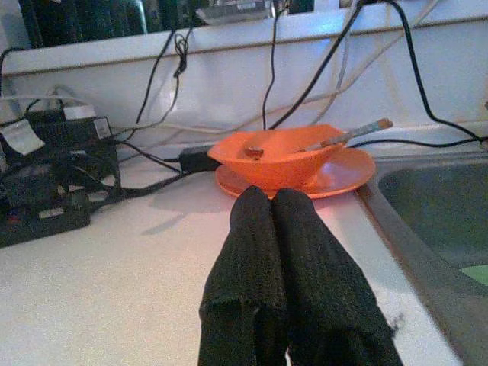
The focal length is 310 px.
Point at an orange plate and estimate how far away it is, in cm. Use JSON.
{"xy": [349, 168], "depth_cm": 44.3}
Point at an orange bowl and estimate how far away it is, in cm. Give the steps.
Position in the image: (282, 168)
Endpoints: (222, 163), (331, 154)
Apparent span = √((331 - 222)² + (163 - 154)²) = 109 px
Actual span ≈ 12.8 cm
Distance = focal length · actual span / apparent span = 310 · 12.8 / 109 = 36.4 cm
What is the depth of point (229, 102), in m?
0.57
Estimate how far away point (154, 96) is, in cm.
58.4
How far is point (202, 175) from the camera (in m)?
0.52
